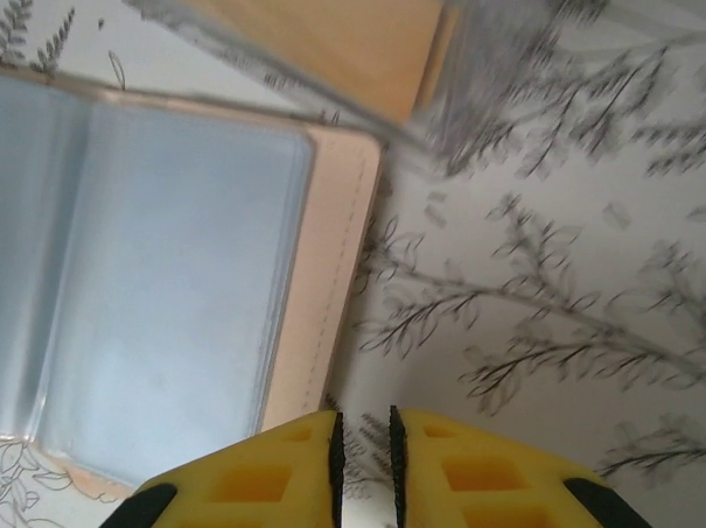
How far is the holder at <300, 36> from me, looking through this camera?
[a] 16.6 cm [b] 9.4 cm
b
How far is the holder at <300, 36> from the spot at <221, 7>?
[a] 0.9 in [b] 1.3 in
a
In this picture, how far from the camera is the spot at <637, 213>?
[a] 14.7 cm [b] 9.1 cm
b
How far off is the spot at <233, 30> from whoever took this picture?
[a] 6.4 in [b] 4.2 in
b
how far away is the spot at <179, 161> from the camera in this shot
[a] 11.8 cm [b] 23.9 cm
a
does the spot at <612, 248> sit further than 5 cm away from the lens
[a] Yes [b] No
a
